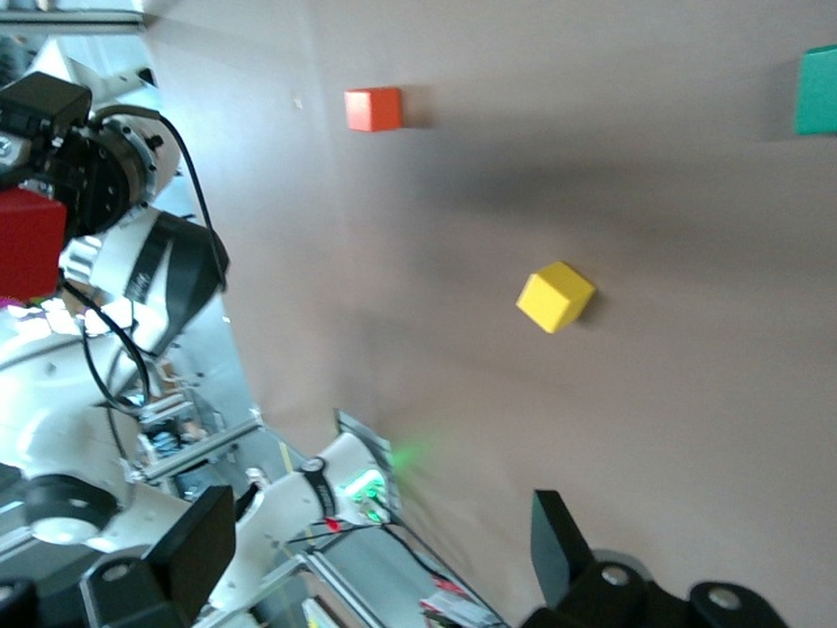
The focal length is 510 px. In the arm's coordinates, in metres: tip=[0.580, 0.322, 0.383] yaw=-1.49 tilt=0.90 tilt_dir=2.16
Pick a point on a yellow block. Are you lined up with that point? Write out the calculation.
Yellow block: at (556, 293)
Going straight down, the gripper lands at: (768, 226)
Gap right in the image ≈ -0.152 m
Gap up in the image ≈ -0.098 m
Image right, in the arm's axes = (cos(yaw), sin(yaw)) = (cos(-1.49), sin(-1.49)) = (0.081, -0.997)
Image up, in the arm's axes = (-sin(yaw), cos(yaw)) = (0.997, 0.081)
Move = gap right · image right + gap up · image up = -0.152 · (0.081, -0.997) + (-0.098) · (0.997, 0.081) = (-0.110, 0.144) m
Target = tip + move = (0.580, 0.322) + (-0.110, 0.144) = (0.470, 0.466) m
Distance to move = √((-0.110)² + 0.144²) = 0.181 m
Lined up (within 0.02 m)? 0.181 ≥ 0.02, so no
